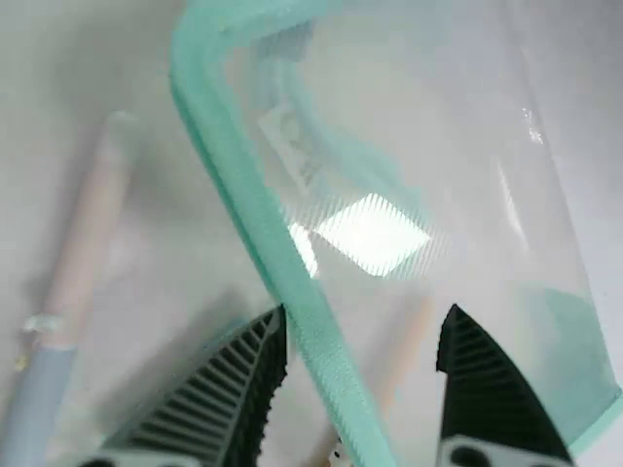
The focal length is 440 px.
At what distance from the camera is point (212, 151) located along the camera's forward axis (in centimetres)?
11.2

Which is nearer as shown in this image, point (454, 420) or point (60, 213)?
point (454, 420)

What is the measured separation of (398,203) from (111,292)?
0.108 meters

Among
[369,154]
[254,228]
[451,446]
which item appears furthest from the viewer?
[369,154]

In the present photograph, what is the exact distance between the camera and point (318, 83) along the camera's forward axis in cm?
15.7

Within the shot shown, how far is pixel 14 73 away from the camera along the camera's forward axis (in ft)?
0.434

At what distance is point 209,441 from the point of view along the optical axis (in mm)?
83

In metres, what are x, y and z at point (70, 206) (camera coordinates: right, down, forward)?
(-0.076, -0.009, 0.138)

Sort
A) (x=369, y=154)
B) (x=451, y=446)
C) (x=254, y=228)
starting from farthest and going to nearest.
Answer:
1. (x=369, y=154)
2. (x=254, y=228)
3. (x=451, y=446)

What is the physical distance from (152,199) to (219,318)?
0.048m

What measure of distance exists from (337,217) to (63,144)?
93 mm

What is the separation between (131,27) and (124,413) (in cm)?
13.0

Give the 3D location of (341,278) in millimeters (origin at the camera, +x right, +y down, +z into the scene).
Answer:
(10, 17, 166)

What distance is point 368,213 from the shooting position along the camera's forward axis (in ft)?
0.551

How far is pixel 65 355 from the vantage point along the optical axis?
5.60 inches

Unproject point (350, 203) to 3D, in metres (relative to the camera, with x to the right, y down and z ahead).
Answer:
(0.014, -0.012, 0.165)

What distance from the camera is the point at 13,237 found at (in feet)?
0.438

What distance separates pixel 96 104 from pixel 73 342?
0.077 metres

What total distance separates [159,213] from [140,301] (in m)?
0.030

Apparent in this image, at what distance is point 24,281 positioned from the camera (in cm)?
13.6

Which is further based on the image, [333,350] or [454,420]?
[333,350]

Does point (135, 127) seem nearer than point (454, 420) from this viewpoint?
No

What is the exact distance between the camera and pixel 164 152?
0.150m
